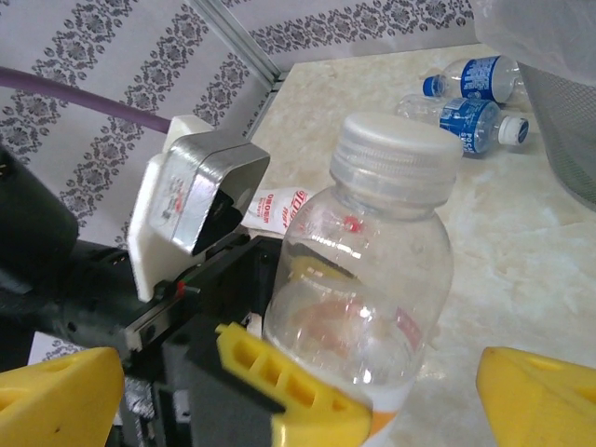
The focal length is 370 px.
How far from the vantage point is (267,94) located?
0.917m

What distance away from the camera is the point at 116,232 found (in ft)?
2.493

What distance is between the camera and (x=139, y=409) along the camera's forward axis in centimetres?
14.1

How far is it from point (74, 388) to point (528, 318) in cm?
40.1

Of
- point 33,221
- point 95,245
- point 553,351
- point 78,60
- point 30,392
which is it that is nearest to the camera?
point 30,392

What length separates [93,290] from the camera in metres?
0.173

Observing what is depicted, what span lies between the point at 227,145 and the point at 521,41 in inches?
6.98

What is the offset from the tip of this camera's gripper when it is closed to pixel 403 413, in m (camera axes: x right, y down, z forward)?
(0.113, 0.165, 0.297)

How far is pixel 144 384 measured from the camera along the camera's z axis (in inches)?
5.32

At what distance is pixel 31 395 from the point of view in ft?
0.218

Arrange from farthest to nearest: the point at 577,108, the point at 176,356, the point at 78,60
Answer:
the point at 78,60 > the point at 577,108 > the point at 176,356

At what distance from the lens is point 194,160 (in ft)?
0.409

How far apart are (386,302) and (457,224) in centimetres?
36.7

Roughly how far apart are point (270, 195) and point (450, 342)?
1.147ft

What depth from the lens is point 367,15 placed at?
0.604 m

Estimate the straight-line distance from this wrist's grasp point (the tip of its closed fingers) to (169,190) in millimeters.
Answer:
78

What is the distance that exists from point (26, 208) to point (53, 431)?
11.5cm

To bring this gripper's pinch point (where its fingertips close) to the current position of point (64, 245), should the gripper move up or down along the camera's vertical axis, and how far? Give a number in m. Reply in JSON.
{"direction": "up", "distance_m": 0.027}

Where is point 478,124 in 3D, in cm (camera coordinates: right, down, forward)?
(20.8, -12.0, 42.1)

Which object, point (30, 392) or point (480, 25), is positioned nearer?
point (30, 392)

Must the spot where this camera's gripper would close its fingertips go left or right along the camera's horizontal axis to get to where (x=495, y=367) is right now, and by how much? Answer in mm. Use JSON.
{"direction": "right", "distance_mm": 47}

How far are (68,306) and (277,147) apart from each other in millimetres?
601

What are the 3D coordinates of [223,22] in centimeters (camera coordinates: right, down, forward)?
(-16.2, -43.9, 78.0)

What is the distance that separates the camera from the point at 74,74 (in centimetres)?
64.3

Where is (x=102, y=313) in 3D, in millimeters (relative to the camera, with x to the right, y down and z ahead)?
(-89, 39, 165)

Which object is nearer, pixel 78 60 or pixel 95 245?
pixel 95 245

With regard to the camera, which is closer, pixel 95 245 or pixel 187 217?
pixel 187 217
